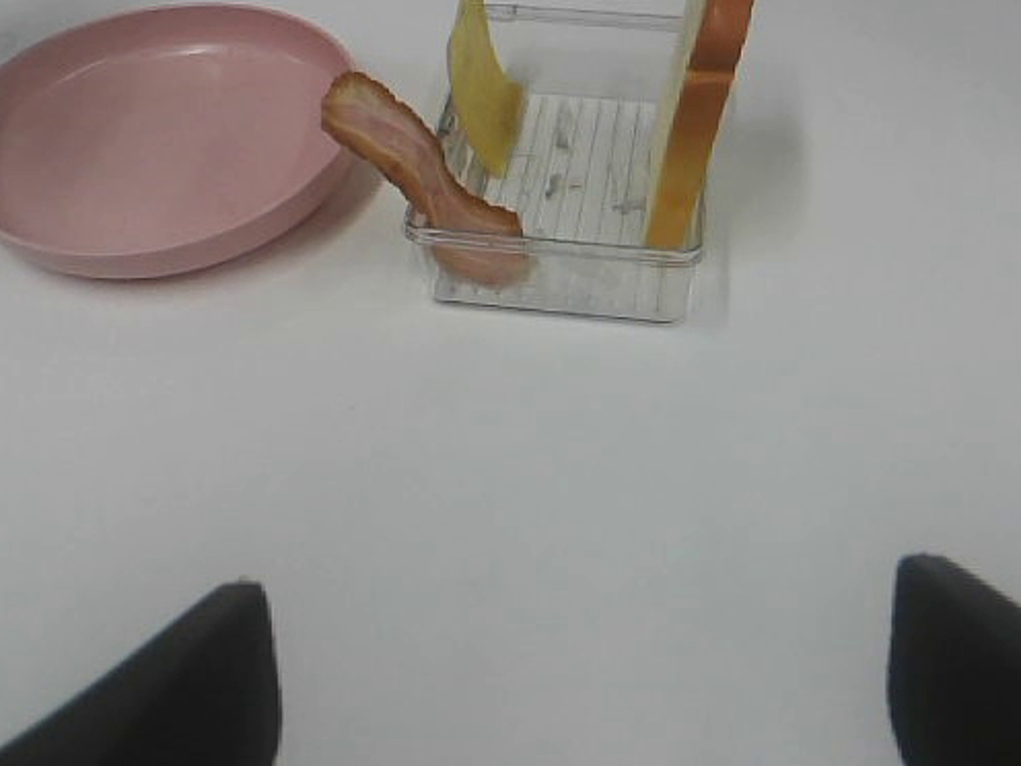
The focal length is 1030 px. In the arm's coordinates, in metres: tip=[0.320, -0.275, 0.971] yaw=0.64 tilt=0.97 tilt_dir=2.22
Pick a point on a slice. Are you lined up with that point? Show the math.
Slice: at (717, 19)
Where the gripper would land, going straight down: below the picture
Gap right in the picture ≈ 0.067 m
Gap up in the picture ≈ 0.318 m
Picture right, in the arm's axes = (cos(yaw), sin(yaw)) = (cos(0.64), sin(0.64)) = (0.802, 0.597)
Picture up, in the arm's axes = (-sin(yaw), cos(yaw)) = (-0.597, 0.802)
Move = gap right × picture right + gap up × picture up = 0.067 × (0.802, 0.597) + 0.318 × (-0.597, 0.802) = (-0.136, 0.295) m
Target = tip + move = (0.320, -0.275) + (-0.136, 0.295) = (0.184, 0.020) m
Distance to move = √((-0.136)² + 0.295²) = 0.325 m
Lined up (within 0.02 m)? 0.325 ≥ 0.02, so no
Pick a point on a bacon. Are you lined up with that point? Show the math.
Bacon: at (365, 116)
Where the gripper would land, going straight down: below the picture
Gap right in the picture ≈ -0.081 m
Gap up in the picture ≈ 0.303 m
Picture right, in the arm's axes = (cos(yaw), sin(yaw)) = (cos(0.64), sin(0.64)) = (0.802, 0.597)
Picture up, in the arm's axes = (-sin(yaw), cos(yaw)) = (-0.597, 0.802)
Move = gap right × picture right + gap up × picture up = -0.081 × (0.802, 0.597) + 0.303 × (-0.597, 0.802) = (-0.246, 0.195) m
Target = tip + move = (0.320, -0.275) + (-0.246, 0.195) = (0.074, -0.080) m
Distance to move = √((-0.246)² + 0.195²) = 0.314 m
Lined up (within 0.02 m)? 0.314 ≥ 0.02, so no
